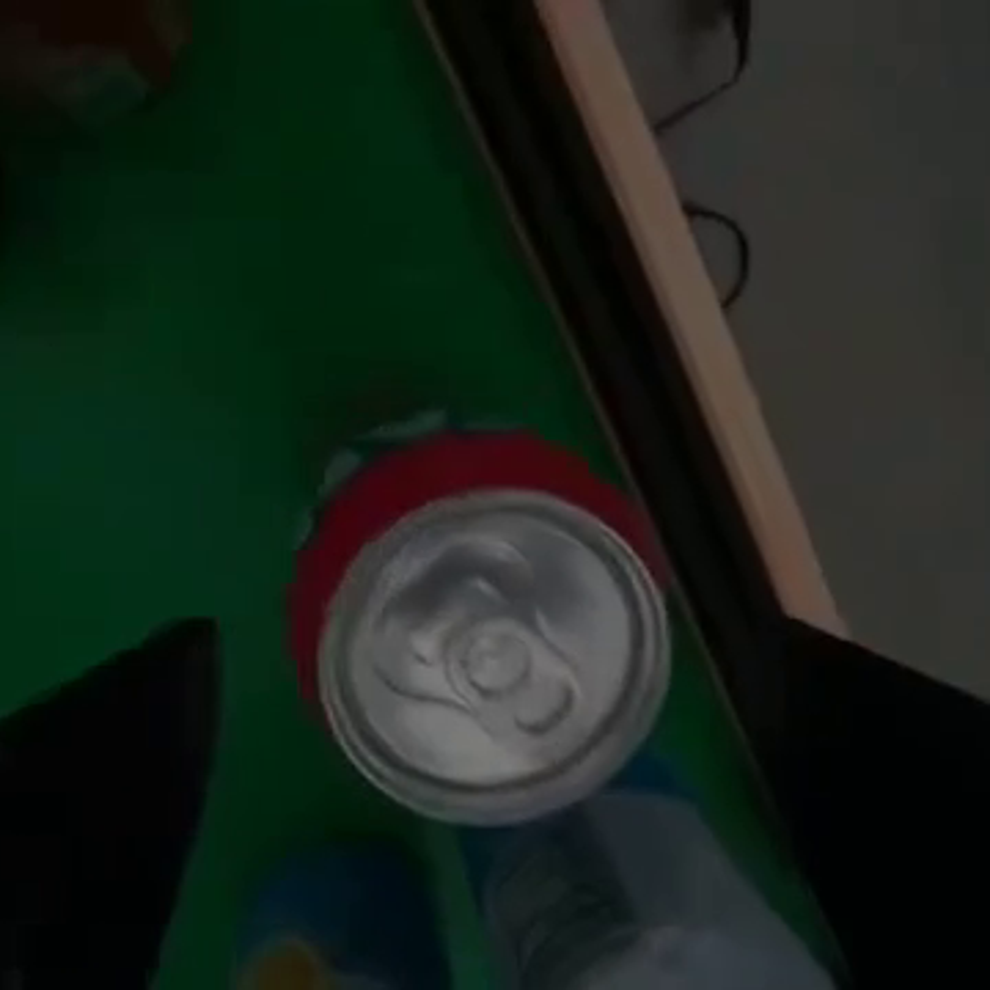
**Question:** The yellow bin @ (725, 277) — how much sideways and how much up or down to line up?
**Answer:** I can't find the yellow bin in this picture.

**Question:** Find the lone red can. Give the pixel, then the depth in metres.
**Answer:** (493, 655), 0.140 meters

